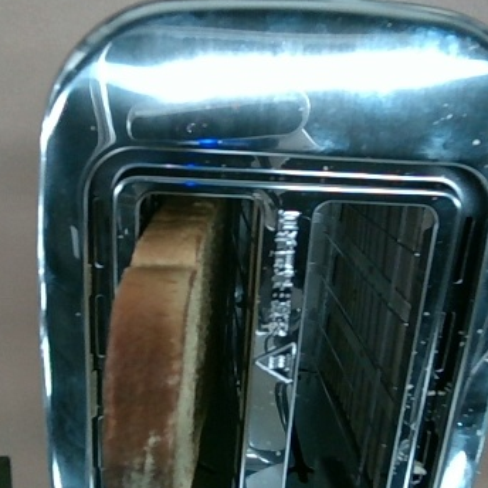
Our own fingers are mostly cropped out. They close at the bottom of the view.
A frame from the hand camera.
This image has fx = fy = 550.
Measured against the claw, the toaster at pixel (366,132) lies right.
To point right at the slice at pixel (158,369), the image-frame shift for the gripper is up.
